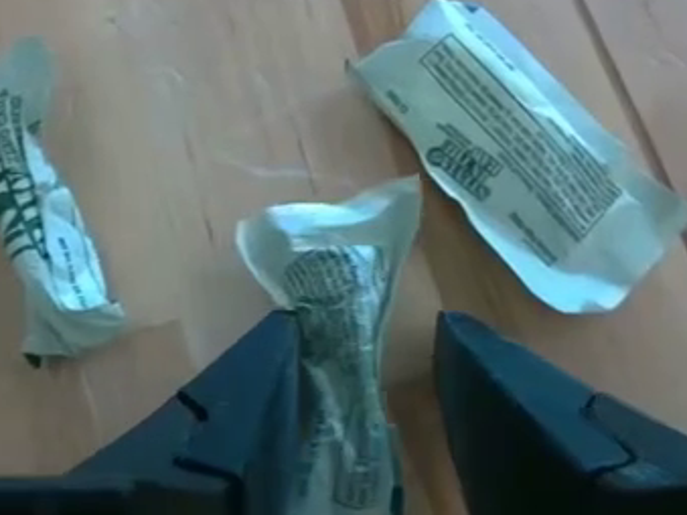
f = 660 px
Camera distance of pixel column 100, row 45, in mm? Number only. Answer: 126
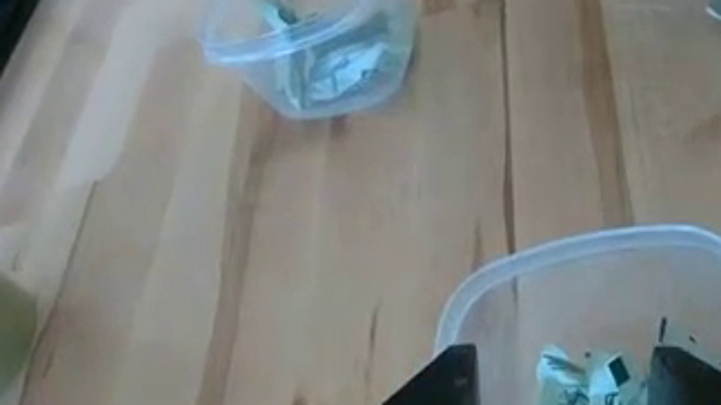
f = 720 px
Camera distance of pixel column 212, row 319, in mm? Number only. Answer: 314
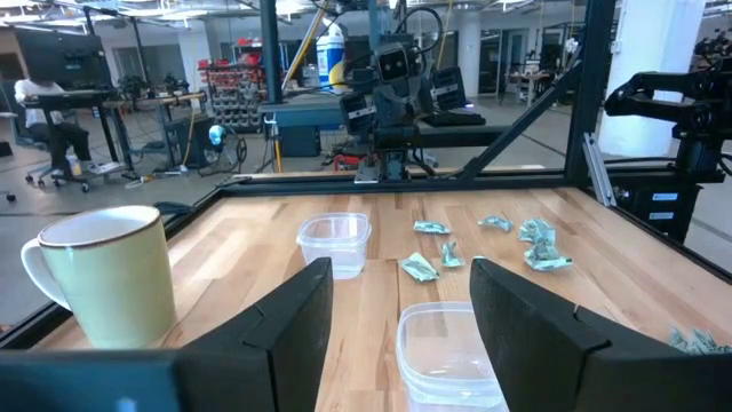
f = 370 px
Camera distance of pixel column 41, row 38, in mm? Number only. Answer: 2613
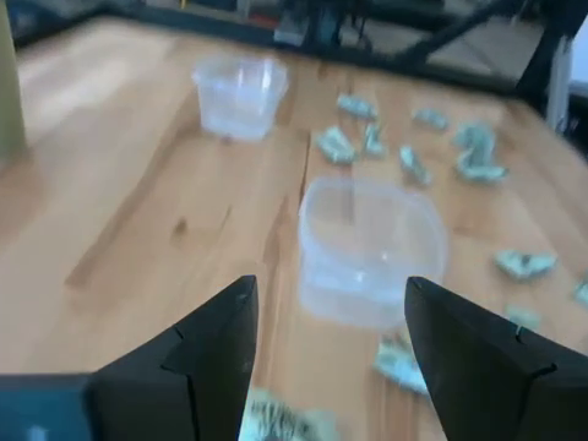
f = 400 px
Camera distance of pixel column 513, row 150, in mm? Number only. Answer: 364
